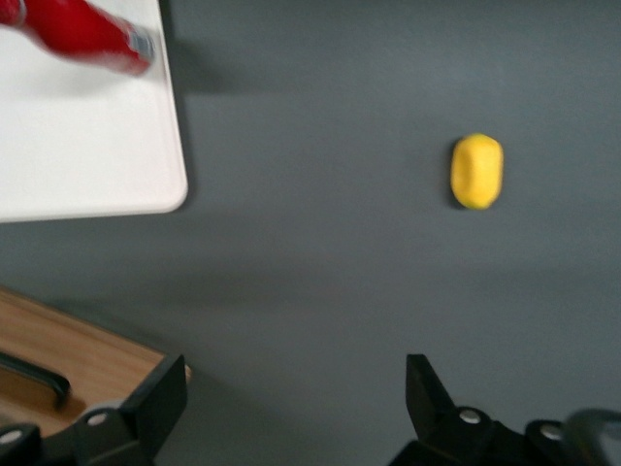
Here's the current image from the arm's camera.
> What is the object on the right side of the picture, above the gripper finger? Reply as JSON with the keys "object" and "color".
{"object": "small rounded block", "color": "yellow"}
> How far away does the bottle at (82, 35) sit from the point where this was shot? Answer in centimetres. Reply in plain English.
From the viewpoint of this photo, the bottle at (82, 35) is 28.2 cm away.
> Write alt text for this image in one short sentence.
A robot gripper's view of a grey surface with a small yellow object, a red item on a white tray and a wooden item with a black handle.
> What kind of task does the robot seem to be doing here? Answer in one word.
Manipulation
> So which is further, the spot at (163, 385) or the spot at (559, 96)? Reply in plain English.
Depth comparison of the spot at (163, 385) and the spot at (559, 96): the farther is the spot at (559, 96).
